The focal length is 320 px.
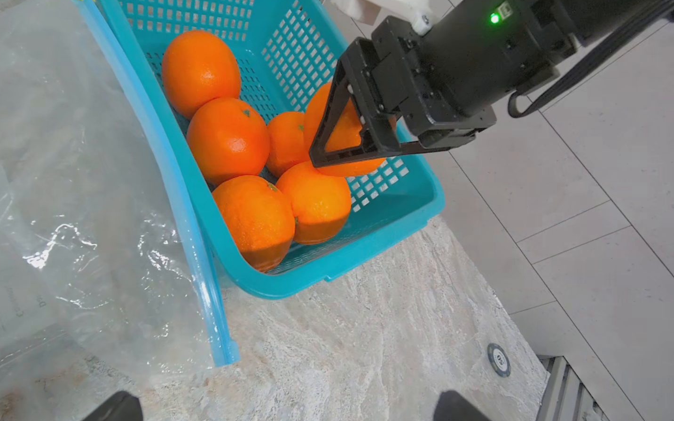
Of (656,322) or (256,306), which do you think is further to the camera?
(656,322)

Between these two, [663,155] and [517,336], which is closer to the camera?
[663,155]

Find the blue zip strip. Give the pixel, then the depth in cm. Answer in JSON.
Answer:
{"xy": [157, 132], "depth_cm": 16.5}

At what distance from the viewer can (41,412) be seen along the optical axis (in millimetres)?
159

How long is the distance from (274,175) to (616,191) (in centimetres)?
43.8

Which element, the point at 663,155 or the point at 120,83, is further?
the point at 663,155

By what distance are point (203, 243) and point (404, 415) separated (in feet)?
0.880

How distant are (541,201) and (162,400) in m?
0.534

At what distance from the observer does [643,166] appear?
1.435ft

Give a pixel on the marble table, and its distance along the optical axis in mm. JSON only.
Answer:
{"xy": [363, 367], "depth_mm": 316}

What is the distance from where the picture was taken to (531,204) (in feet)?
1.694

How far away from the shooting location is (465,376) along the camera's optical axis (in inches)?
15.74

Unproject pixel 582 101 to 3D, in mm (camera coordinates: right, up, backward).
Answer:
(306, 130, -453)

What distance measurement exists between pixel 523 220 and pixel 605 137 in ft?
0.450

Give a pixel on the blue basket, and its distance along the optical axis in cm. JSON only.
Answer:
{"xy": [377, 245], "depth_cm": 25.2}

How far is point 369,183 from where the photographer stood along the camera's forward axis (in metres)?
0.383

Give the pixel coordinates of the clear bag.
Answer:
(20, 200)

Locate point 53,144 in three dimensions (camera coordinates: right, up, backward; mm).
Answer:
(-154, 34, -151)

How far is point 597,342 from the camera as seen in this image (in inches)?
20.31

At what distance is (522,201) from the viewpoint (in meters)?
0.522

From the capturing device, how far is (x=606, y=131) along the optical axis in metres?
0.447
